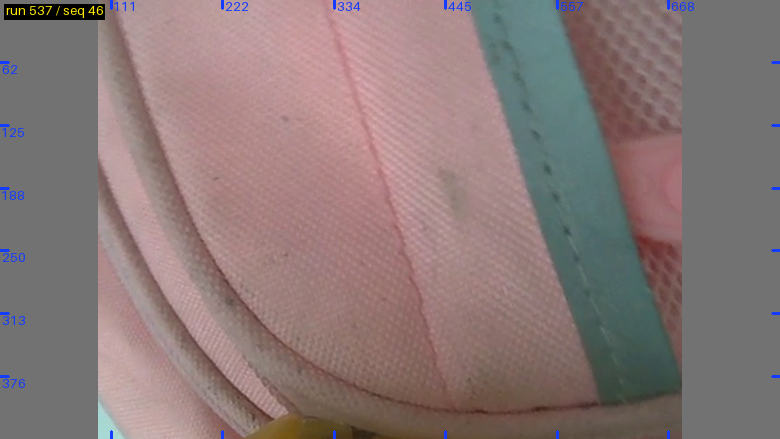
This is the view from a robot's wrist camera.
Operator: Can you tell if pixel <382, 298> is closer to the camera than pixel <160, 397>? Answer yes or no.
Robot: yes
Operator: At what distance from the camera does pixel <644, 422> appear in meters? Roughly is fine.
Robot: 0.07 m
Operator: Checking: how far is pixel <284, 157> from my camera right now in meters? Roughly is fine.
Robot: 0.08 m
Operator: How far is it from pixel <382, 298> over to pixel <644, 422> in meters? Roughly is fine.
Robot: 0.04 m
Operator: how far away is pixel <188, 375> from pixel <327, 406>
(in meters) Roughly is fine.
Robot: 0.03 m
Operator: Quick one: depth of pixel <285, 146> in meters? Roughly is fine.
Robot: 0.08 m
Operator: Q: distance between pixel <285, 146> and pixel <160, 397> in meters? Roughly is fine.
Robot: 0.06 m
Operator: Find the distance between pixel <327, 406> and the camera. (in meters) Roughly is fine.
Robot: 0.08 m
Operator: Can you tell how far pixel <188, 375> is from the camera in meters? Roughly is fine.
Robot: 0.09 m
